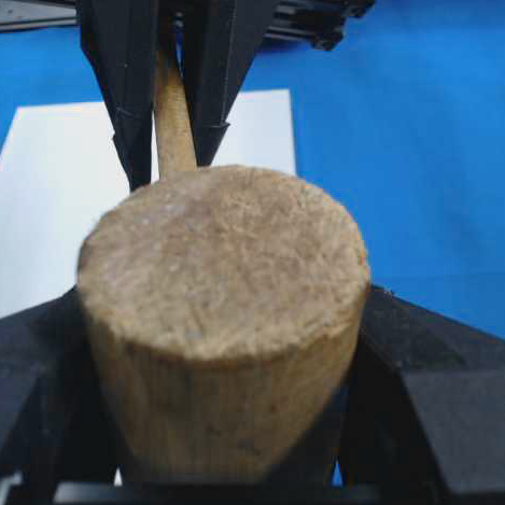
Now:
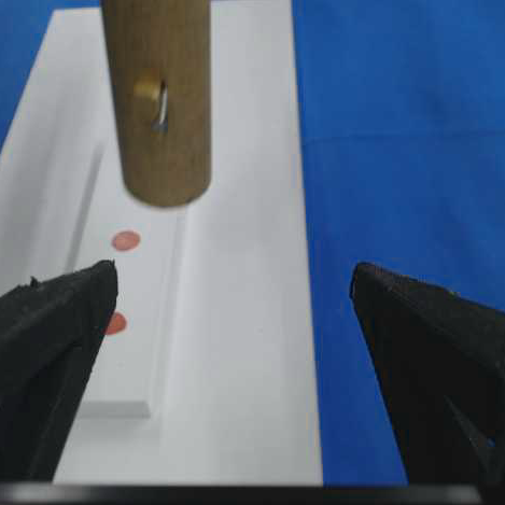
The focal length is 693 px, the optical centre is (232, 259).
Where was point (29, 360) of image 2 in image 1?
on the gripper
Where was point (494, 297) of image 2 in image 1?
out of view
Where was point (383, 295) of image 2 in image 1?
on the gripper
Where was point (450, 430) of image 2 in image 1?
on the gripper
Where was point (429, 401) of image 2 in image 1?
on the gripper
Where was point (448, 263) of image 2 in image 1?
hidden
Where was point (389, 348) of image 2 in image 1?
on the gripper
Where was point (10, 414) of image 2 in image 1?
on the gripper
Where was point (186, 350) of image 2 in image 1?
out of view
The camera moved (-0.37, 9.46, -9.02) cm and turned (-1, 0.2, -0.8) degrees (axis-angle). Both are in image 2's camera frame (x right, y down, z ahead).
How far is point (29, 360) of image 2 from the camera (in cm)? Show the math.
In image 1: it moves with the camera, so can't triangulate
Estimated depth ~ 11.7 cm
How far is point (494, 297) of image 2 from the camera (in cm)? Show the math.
In image 1: out of view, so can't triangulate
Estimated depth ~ 41.0 cm
